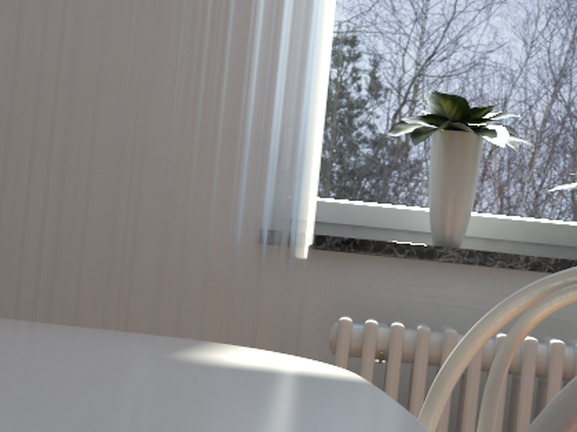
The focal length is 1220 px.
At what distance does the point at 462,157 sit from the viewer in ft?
8.21

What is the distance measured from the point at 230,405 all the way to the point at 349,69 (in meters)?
1.90

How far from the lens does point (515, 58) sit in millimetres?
2766

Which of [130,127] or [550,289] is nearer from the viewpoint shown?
[550,289]

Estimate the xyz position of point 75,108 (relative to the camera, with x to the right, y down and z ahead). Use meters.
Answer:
(-0.44, -0.22, 2.48)

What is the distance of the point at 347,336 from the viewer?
2295 mm

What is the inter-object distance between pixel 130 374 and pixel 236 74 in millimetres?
1438

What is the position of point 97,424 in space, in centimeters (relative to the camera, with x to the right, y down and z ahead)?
(-13, 14, 79)

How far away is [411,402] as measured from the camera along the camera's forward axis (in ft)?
7.50

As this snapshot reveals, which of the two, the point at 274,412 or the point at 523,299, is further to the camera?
the point at 523,299

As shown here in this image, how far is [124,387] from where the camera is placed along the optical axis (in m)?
1.00

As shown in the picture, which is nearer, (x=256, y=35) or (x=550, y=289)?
(x=550, y=289)

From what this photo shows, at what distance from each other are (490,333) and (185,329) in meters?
1.21

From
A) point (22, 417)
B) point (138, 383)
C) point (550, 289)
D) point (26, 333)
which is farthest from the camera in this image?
point (26, 333)

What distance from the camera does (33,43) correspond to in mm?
2517

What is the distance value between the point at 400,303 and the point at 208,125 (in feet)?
1.75

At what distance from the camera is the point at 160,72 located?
248 centimetres

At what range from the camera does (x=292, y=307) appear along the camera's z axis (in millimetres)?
2442

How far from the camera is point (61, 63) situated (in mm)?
2509

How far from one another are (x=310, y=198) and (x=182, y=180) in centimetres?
26

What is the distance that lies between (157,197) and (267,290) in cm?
30

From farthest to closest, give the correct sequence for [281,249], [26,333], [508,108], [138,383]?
[508,108], [281,249], [26,333], [138,383]

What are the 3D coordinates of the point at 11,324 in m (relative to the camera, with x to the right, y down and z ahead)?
(-0.34, 0.13, 1.50)
